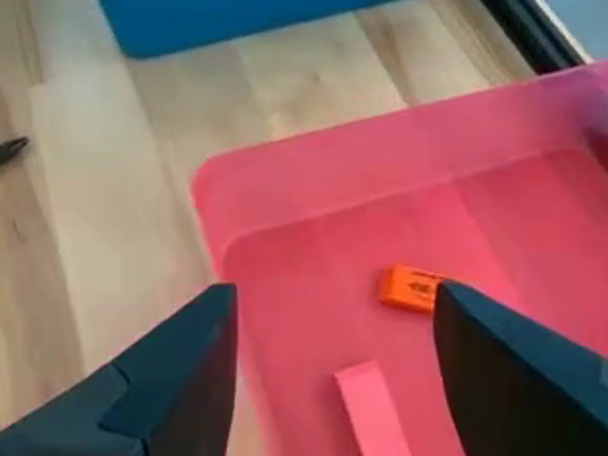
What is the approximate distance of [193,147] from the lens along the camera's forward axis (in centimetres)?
37.4

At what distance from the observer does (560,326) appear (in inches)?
13.15

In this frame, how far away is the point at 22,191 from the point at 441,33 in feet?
0.97

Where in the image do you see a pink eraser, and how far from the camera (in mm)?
(374, 420), 295 mm

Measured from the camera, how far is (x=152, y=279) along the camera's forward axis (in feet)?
1.08

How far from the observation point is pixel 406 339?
0.32 m

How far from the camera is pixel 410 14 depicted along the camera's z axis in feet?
1.46

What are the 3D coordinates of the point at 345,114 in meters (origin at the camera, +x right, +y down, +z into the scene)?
(0.026, -0.072, 0.395)

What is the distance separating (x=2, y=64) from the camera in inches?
15.53

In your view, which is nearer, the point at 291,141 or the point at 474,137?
the point at 291,141

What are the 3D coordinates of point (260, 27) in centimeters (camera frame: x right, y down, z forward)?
(-2.9, -13.6, 41.8)

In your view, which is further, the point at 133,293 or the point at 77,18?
the point at 77,18

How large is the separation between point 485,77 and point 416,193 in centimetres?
11.0

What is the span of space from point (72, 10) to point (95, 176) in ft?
0.47

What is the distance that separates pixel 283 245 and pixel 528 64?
0.721 feet

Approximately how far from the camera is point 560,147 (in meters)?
0.39

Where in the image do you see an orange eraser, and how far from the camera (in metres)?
(414, 291), 0.329 metres

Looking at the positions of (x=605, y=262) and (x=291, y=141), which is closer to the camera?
(x=291, y=141)

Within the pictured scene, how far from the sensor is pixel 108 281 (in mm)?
328
